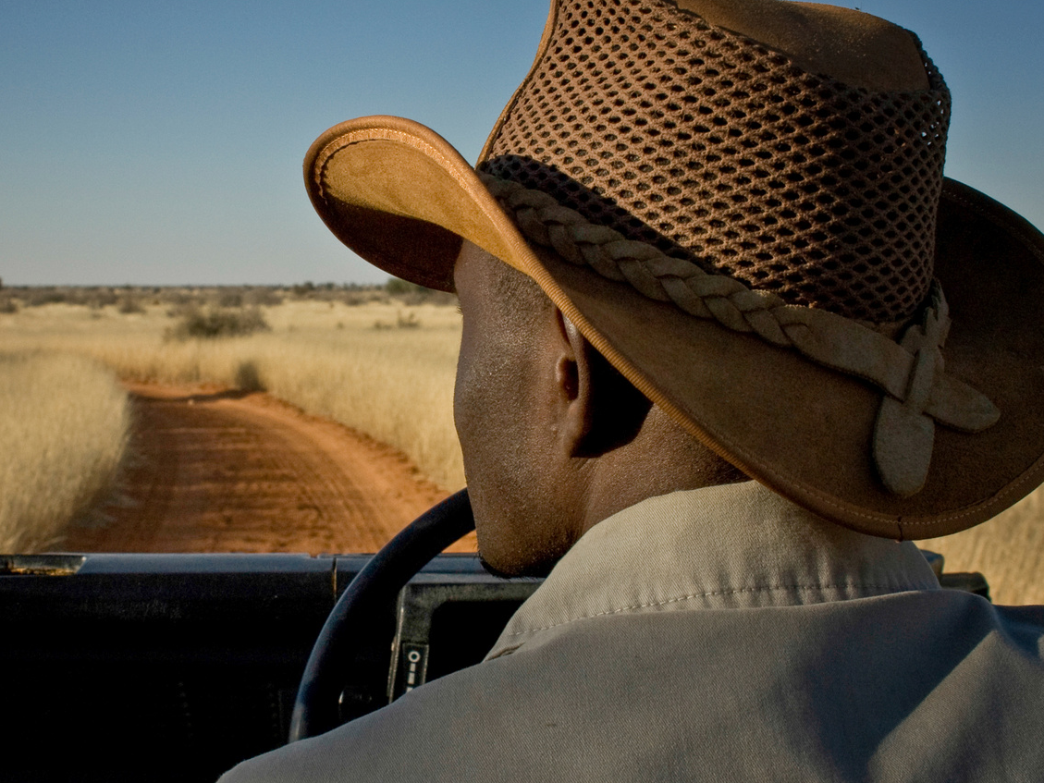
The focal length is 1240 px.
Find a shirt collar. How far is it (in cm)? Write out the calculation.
Position in the image: (713, 561)
Endpoints: (519, 610), (912, 544)
Size in pixels = √((912 - 519)² + (610 - 544)²) = 399 px
True size ≈ 15.3 cm
Distance from the camera = focal length · true size / size in pixels = 1240 · 15.3 / 399 = 47.5 cm
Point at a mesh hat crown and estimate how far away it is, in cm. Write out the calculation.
Position in the image: (729, 149)
Endpoints: (534, 65), (932, 238)
Size in pixels = √((932 - 534)² + (238 - 65)²) = 434 px
True size ≈ 18.3 cm
Distance from the camera = focal length · true size / size in pixels = 1240 · 18.3 / 434 = 52.3 cm
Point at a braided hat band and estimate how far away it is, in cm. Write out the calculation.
Position in the image: (782, 325)
Endpoints: (477, 176), (986, 427)
Size in pixels = √((986 - 477)² + (427 - 176)²) = 568 px
True size ≈ 23.4 cm
Distance from the camera = focal length · true size / size in pixels = 1240 · 23.4 / 568 = 51.1 cm
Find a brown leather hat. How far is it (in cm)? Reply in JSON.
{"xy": [757, 243], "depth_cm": 51.5}
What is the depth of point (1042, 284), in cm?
63.7
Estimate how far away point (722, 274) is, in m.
0.52
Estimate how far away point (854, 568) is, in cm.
48.7
